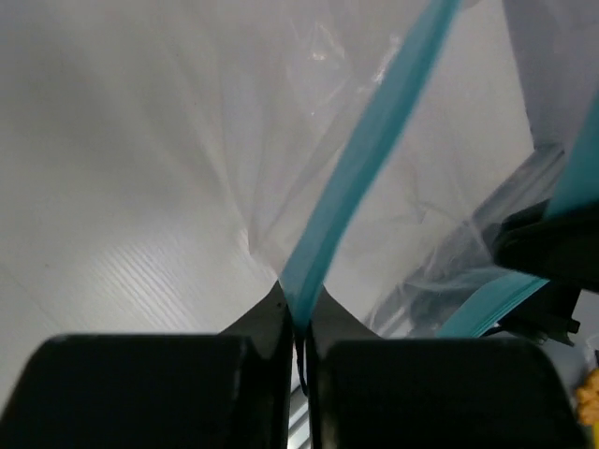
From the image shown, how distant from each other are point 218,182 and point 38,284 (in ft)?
0.48

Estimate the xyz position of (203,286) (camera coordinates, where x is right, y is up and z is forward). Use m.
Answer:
(-0.082, -0.055, 0.311)

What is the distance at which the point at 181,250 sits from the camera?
0.30 metres

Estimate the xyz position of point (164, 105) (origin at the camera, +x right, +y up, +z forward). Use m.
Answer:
(-0.103, 0.088, 0.278)

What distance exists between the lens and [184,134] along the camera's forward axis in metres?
0.29

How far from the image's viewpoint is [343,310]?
9.7 cm

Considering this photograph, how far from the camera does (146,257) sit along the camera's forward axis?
284 millimetres

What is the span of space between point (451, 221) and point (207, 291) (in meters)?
0.33

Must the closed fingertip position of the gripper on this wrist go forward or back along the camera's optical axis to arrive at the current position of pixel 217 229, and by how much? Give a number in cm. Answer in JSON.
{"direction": "forward", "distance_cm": 16.3}

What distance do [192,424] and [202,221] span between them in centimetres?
28.4

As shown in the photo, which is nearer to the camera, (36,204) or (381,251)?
(36,204)

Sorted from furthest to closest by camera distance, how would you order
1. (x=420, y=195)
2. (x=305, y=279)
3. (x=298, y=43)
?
(x=420, y=195) → (x=298, y=43) → (x=305, y=279)

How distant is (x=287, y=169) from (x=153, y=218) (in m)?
0.13

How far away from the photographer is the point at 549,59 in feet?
1.79

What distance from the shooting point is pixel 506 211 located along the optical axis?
54.3 centimetres

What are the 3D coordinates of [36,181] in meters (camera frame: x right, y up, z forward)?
(-0.174, 0.026, 0.241)

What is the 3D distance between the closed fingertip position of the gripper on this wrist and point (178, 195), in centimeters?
17.5

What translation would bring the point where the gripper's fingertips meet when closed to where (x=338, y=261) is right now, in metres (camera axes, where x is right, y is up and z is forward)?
(0.043, -0.024, 0.239)

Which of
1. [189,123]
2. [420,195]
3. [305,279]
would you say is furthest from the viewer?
[420,195]

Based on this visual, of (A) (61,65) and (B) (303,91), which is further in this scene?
(B) (303,91)

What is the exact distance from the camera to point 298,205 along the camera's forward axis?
0.35 m

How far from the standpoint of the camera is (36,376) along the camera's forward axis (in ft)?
0.11

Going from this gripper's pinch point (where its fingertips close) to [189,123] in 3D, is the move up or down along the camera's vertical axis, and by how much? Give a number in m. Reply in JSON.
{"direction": "up", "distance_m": 0.095}

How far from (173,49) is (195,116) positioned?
0.05 m

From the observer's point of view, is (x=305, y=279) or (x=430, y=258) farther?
(x=430, y=258)

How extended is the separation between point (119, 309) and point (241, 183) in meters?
0.14

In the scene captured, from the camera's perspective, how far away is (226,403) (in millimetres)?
33
